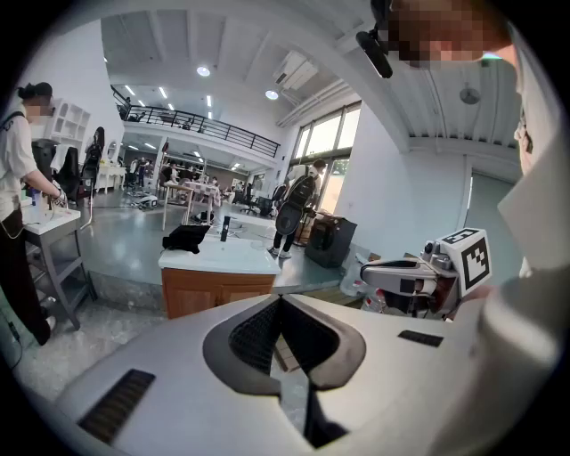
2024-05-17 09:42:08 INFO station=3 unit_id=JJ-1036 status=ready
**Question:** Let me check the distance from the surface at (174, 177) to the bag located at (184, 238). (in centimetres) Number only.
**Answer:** 450

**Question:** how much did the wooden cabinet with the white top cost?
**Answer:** the photo doesn't show a price, so i can't tell what it cost.

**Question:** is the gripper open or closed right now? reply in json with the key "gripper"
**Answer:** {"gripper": "open"}

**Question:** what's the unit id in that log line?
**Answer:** it's JJ-1036

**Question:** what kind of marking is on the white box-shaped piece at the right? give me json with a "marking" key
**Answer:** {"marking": "black and white square fiducial marker"}

